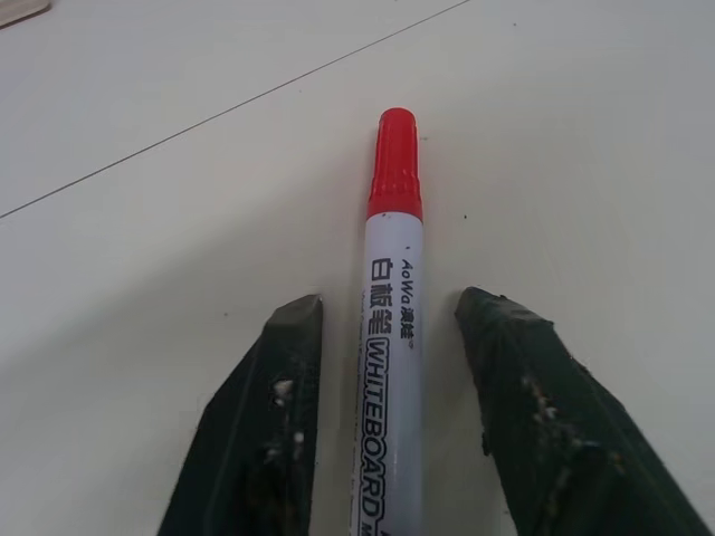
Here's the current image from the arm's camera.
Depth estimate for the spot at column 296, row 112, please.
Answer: The depth of the spot at column 296, row 112 is 14 cm.
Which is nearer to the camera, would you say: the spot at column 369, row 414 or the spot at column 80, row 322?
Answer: Of the spot at column 369, row 414 and the spot at column 80, row 322, the camera is closer to the spot at column 369, row 414.
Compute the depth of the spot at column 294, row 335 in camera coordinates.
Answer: From the lens, the spot at column 294, row 335 is about 9 cm away.
